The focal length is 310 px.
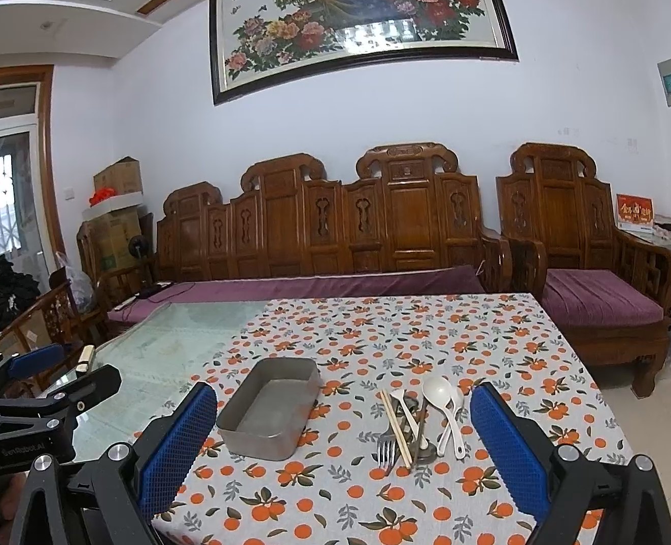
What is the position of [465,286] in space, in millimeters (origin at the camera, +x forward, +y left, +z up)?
(1246, -552, -51)

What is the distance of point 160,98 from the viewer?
182.4 centimetres

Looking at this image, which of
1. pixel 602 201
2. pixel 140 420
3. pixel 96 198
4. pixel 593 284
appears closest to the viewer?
pixel 140 420

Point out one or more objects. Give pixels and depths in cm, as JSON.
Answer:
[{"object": "metal fork", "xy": [385, 447], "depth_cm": 39.8}, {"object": "wooden armchair", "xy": [594, 261], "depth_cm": 121.1}, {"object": "orange-print tablecloth", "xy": [447, 343], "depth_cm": 64.6}, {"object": "empty grey metal tin", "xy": [270, 408], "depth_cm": 51.3}]

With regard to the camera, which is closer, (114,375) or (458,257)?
(114,375)

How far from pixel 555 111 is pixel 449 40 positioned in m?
0.68

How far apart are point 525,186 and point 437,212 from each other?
50.0 centimetres

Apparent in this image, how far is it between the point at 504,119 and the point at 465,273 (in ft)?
2.82

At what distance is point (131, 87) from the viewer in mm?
1859

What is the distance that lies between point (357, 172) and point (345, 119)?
31.5 centimetres

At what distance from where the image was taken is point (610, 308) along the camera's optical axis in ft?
2.59

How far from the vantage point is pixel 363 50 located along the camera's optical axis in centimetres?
141.5

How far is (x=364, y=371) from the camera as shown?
0.60 m

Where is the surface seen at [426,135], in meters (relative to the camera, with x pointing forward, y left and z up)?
(1.473, -0.467, 0.726)

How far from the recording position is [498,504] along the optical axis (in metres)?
0.26

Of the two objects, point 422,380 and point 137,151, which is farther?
point 137,151

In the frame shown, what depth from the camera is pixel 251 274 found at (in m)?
1.82

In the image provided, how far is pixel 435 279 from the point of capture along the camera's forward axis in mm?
1367
